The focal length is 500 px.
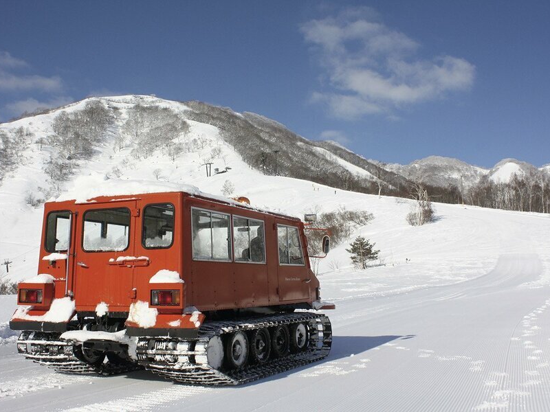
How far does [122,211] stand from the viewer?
7.24 meters

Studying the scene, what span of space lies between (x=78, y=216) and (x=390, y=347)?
640cm

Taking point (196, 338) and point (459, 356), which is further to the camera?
point (459, 356)

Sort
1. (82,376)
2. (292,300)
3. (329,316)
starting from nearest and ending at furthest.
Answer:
(82,376)
(292,300)
(329,316)

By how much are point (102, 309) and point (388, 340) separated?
645 centimetres

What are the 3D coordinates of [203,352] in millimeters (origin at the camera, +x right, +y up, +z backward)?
(-899, -1839, -6307)

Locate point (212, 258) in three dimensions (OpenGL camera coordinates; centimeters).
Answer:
(-90, -76, -726)

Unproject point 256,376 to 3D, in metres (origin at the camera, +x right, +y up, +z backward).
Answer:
(-0.27, -2.46, -7.24)

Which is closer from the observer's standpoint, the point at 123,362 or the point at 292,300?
the point at 123,362

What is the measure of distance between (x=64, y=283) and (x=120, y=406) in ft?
7.89

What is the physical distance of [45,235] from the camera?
305 inches

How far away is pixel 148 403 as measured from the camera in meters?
5.91

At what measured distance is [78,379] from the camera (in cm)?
736

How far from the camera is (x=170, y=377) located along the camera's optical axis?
23.0 ft

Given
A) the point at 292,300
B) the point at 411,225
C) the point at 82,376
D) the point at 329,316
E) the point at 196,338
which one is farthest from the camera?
the point at 411,225

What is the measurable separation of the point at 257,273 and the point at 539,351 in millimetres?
5162

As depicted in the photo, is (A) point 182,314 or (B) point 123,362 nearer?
(A) point 182,314

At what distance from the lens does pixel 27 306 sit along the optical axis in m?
7.53

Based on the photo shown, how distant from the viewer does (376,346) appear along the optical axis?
10329mm

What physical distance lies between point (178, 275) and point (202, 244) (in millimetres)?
737

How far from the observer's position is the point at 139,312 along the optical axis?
21.5ft

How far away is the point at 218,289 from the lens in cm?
727

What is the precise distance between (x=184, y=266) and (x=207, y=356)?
3.91ft
